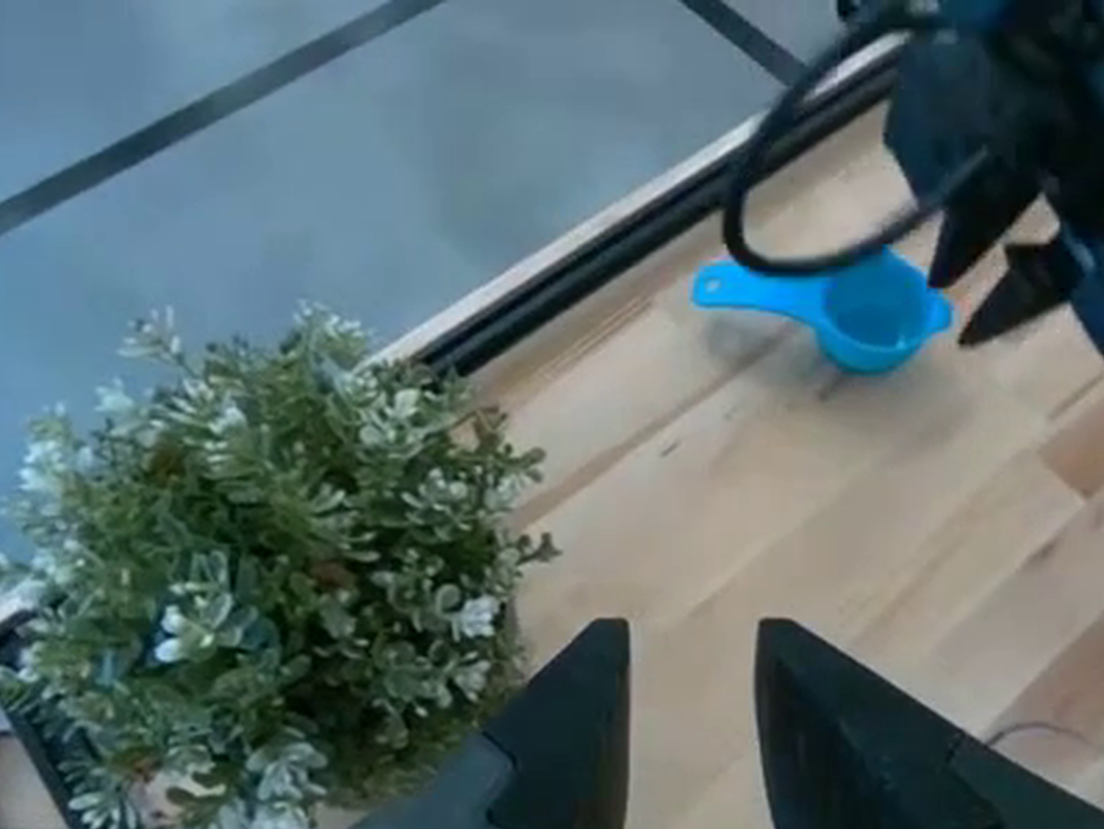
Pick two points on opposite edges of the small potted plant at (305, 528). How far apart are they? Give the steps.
True span: about 15.8 cm
Edge pixels: (79, 737), (462, 384)
Apparent span = sqrt((462 - 79)^2 + (737 - 384)^2) = 521 px
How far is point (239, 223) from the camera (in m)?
1.631
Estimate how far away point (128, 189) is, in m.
1.663
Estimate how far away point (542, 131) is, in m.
1.729
